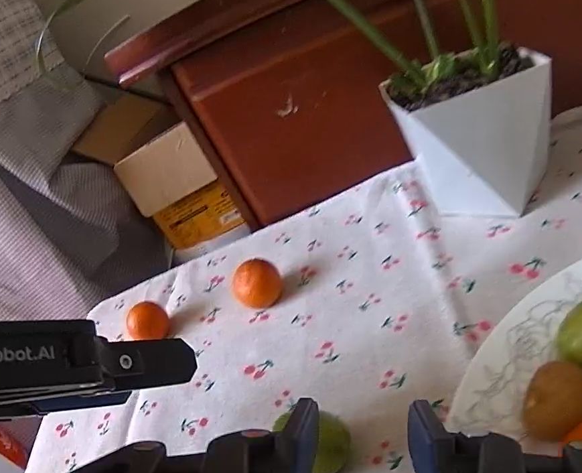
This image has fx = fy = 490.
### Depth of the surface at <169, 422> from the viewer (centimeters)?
26.3 cm.

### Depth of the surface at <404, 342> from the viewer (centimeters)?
23.2 cm.

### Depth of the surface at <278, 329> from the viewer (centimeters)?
28.8 cm.

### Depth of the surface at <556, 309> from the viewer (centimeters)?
19.0 cm.

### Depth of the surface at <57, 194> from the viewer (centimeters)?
47.7 cm.

